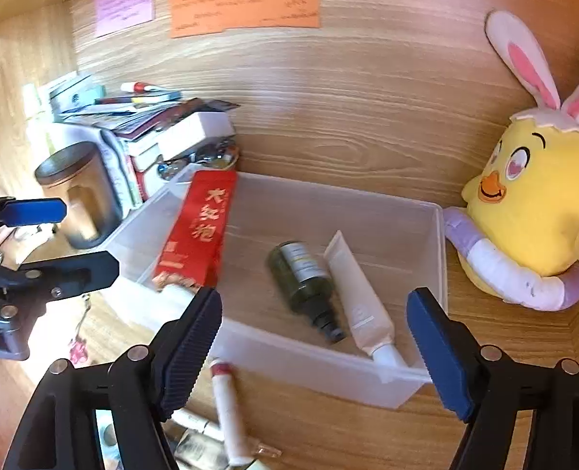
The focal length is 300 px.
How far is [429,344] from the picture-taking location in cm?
8.5

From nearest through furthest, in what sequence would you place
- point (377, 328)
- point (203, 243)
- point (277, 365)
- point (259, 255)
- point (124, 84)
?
1. point (277, 365)
2. point (377, 328)
3. point (203, 243)
4. point (259, 255)
5. point (124, 84)

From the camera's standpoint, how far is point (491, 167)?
22.0 centimetres

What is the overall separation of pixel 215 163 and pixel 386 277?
9.17 inches

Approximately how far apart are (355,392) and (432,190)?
263 mm

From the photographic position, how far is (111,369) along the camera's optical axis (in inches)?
2.58

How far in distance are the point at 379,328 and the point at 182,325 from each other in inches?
6.63

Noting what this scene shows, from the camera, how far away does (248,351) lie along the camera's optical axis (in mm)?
182

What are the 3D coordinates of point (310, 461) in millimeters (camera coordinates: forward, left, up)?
(159, -11, -152)

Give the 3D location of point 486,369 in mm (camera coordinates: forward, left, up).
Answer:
(61, -51, -37)

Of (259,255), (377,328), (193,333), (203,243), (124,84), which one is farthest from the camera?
(124,84)

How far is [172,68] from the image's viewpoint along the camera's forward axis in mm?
356

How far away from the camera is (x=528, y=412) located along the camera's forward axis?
150 mm

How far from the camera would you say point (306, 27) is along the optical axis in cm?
27.0

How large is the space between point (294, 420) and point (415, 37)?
1.172ft

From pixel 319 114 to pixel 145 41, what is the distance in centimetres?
28.8

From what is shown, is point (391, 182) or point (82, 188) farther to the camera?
point (391, 182)

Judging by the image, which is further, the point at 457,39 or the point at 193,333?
the point at 457,39

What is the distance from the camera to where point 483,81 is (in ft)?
0.77

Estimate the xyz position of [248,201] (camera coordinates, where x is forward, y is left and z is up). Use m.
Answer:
(0.307, 0.042, 0.034)

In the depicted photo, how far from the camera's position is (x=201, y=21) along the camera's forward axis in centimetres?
29.8

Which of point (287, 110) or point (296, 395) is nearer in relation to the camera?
point (296, 395)

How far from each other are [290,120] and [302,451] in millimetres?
342
